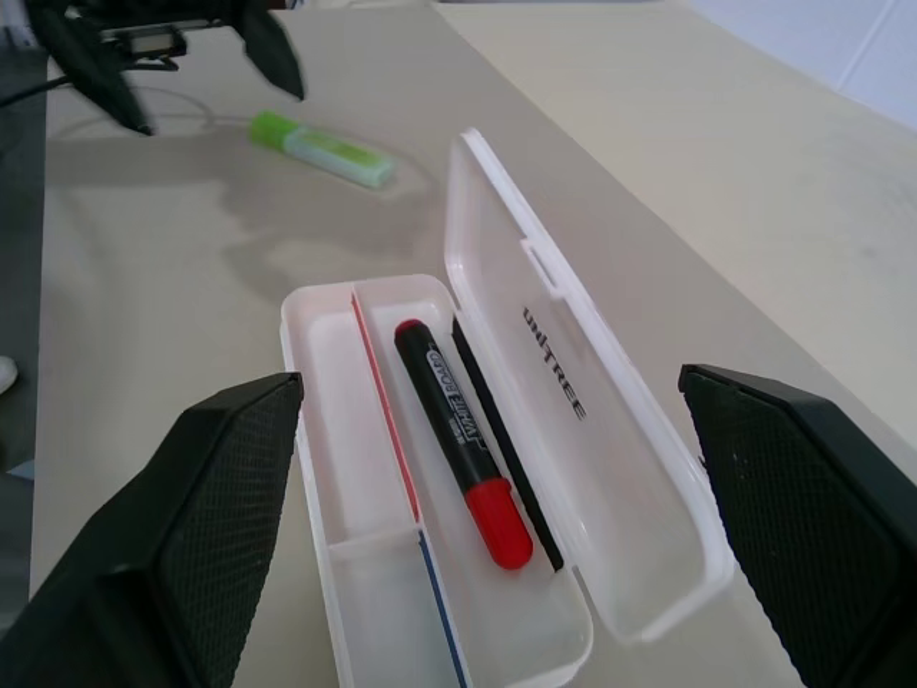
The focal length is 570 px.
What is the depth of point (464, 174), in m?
0.260
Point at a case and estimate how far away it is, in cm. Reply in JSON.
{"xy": [424, 612], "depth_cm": 21.6}
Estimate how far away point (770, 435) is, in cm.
7.6
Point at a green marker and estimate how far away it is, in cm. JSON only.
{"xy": [313, 146], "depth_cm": 39.5}
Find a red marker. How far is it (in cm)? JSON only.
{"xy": [485, 488], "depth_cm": 23.2}
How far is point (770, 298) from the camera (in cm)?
36.3
